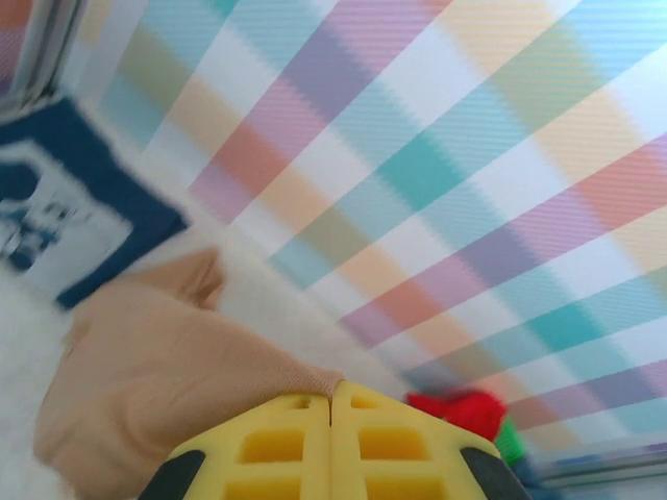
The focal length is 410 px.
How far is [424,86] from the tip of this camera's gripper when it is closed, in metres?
0.466

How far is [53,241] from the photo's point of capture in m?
0.453

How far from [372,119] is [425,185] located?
11.6 cm

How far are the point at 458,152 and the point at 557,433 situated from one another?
64.0cm

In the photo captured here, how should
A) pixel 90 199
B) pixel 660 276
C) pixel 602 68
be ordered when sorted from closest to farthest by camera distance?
1. pixel 602 68
2. pixel 90 199
3. pixel 660 276

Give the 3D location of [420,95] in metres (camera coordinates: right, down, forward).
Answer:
(0.111, -0.187, 0.488)

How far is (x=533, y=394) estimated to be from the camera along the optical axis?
75.4cm

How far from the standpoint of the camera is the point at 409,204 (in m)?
0.581

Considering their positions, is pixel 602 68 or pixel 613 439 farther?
pixel 613 439

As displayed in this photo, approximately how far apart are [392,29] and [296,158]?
209 mm

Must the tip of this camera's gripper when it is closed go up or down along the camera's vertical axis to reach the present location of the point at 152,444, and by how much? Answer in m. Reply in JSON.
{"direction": "down", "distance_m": 0.021}

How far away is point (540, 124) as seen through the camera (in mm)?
473

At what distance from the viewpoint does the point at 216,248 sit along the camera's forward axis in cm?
64.3

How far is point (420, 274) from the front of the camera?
651mm

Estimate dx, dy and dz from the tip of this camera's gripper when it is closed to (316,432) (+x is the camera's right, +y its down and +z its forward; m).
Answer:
(-0.003, -0.005, -0.024)

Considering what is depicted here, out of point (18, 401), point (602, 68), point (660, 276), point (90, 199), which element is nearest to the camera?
point (18, 401)

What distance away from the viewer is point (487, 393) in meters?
0.775

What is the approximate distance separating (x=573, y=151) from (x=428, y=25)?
0.226m

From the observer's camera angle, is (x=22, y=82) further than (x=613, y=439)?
No

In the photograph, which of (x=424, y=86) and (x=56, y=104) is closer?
(x=424, y=86)

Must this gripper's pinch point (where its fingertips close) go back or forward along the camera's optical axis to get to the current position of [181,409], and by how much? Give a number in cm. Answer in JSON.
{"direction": "forward", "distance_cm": 2.1}

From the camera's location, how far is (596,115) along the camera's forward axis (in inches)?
17.79

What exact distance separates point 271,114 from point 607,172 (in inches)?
16.77

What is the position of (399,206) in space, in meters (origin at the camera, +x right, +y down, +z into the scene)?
(0.103, -0.064, 0.587)

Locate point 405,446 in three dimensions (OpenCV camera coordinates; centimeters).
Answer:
(1.4, 3.4, 7.2)

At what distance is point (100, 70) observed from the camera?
0.578 metres

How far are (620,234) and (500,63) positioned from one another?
27.9 cm
